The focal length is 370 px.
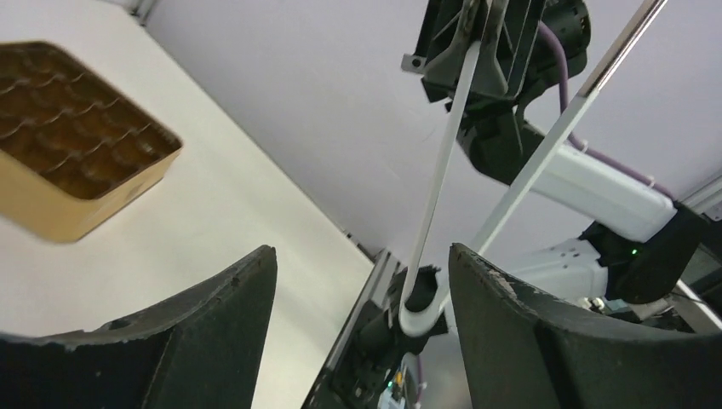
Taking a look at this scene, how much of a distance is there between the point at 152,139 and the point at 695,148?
0.857 metres

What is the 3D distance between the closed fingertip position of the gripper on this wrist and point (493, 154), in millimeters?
238

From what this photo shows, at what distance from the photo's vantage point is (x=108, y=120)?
0.402 metres

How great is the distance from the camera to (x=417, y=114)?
0.721 metres

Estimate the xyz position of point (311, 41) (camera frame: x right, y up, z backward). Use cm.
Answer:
(-11.0, 32.5, -72.5)

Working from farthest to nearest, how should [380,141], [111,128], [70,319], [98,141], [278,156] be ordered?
[278,156]
[380,141]
[111,128]
[98,141]
[70,319]

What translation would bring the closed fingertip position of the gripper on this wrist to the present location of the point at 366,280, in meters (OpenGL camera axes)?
(0.001, -0.117, -0.517)

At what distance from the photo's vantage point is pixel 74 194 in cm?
33.7

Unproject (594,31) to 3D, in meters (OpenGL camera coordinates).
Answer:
(0.386, 0.294, -0.617)

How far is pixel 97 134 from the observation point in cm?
37.5

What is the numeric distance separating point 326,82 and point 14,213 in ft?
1.799

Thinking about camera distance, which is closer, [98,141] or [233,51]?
[98,141]

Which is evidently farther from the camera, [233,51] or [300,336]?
[233,51]

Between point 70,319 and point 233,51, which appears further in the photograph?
point 233,51

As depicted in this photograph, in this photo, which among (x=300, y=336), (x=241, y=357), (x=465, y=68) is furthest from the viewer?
(x=300, y=336)

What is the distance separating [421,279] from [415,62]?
0.292m

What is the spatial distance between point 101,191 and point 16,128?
0.262 feet

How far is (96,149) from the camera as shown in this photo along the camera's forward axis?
0.361 metres

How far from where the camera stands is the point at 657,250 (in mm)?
394

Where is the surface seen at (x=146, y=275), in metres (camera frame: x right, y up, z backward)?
(-0.222, -0.070, -0.366)

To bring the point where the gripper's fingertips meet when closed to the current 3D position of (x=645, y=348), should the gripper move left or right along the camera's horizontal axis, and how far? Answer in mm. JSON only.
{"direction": "right", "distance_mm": 36}

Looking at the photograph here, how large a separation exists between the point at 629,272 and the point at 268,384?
415 millimetres

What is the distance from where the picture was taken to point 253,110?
31.13 inches

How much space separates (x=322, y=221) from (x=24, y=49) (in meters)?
0.463

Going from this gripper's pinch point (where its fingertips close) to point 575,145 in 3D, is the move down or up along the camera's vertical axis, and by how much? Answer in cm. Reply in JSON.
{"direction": "up", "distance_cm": 8.1}

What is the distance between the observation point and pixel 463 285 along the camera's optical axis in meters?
0.124

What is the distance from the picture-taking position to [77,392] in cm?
5.0
